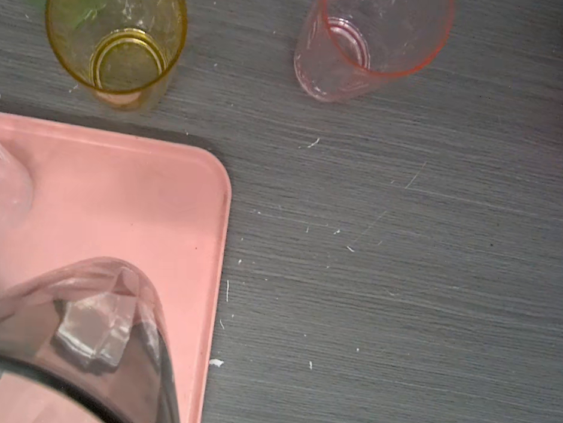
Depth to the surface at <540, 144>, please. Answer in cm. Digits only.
41.3

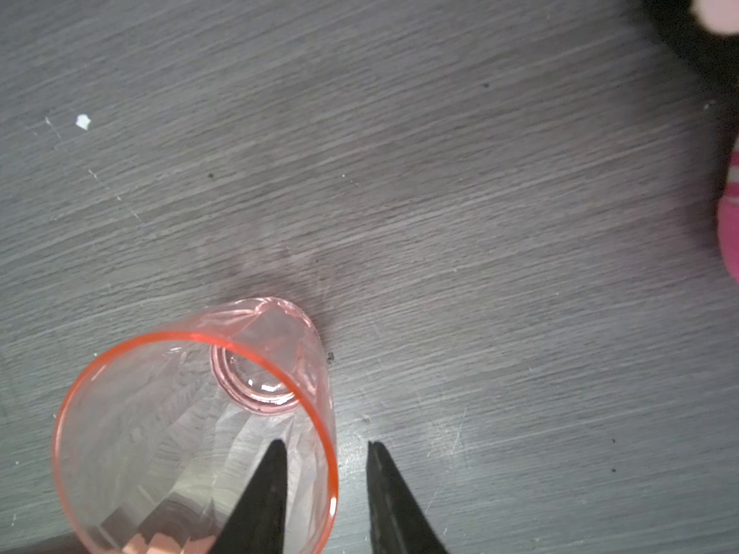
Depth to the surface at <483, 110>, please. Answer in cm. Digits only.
16.1

